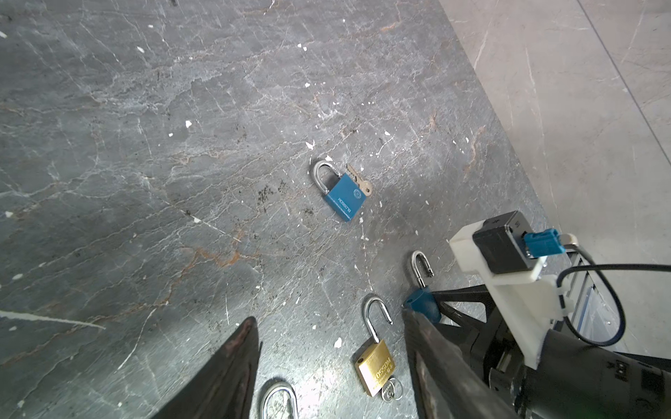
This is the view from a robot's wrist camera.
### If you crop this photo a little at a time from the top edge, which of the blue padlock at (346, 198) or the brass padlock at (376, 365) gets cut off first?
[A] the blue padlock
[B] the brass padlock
A

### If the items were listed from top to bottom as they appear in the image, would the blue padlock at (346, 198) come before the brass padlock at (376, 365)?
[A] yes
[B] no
A

